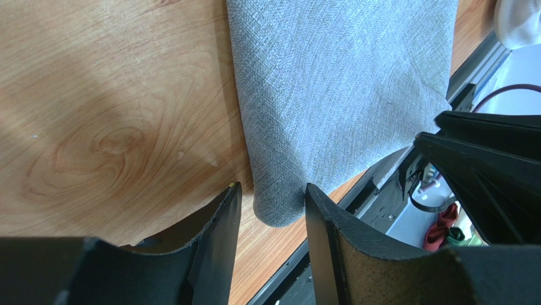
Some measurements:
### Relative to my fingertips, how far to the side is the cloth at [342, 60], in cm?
Right: 4.1 cm

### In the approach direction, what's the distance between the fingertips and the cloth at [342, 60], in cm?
6.6 cm

